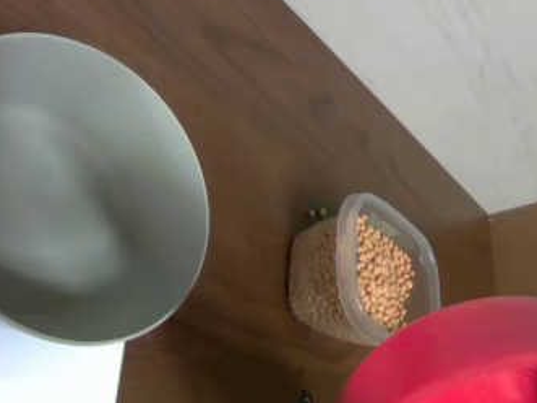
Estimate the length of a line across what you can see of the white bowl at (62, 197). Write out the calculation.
True span: about 11.5 cm
Edges: (8, 36), (110, 341)
Span in the image = sqrt((110 - 8)^2 + (341 - 36)^2) = 322 px
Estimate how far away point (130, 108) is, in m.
0.235
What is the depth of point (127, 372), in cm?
29.3
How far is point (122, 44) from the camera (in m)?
0.334
